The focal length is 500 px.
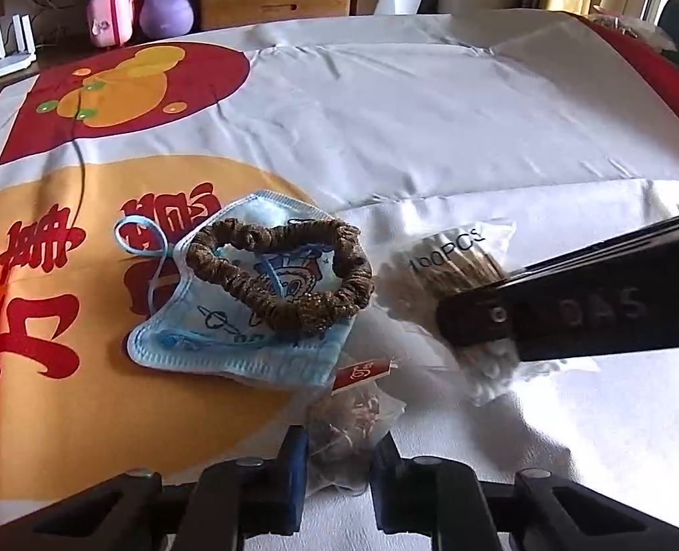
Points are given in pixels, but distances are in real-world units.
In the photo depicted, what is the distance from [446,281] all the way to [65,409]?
0.512ft

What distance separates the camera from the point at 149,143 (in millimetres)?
320

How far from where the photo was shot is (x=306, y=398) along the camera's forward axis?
0.596 ft

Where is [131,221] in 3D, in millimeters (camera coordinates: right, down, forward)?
(-113, -31, 256)

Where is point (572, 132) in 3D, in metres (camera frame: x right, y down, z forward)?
(0.200, -0.127, 0.386)

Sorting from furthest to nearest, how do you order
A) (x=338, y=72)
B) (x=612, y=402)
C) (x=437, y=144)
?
(x=338, y=72), (x=437, y=144), (x=612, y=402)

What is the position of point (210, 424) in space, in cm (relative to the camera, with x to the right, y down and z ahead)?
(-4.8, 5.4, 17.4)

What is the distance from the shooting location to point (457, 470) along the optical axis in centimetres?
9.5

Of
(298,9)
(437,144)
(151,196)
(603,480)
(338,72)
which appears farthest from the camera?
(298,9)

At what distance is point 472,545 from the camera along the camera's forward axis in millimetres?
65

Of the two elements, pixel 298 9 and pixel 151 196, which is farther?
pixel 298 9

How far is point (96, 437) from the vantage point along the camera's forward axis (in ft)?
0.539

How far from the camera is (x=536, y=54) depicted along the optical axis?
0.492 m

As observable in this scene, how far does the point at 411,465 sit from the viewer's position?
0.103m

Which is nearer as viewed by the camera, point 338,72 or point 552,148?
point 552,148

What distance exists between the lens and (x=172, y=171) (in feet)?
0.965

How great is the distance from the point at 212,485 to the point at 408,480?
1.59 inches

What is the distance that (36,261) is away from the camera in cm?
22.3

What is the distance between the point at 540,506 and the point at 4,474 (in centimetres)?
17.7

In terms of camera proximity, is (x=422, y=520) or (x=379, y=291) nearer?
(x=422, y=520)

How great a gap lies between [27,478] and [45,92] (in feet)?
1.261

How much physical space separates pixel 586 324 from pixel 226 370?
0.134m

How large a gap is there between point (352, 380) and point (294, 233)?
0.279 feet
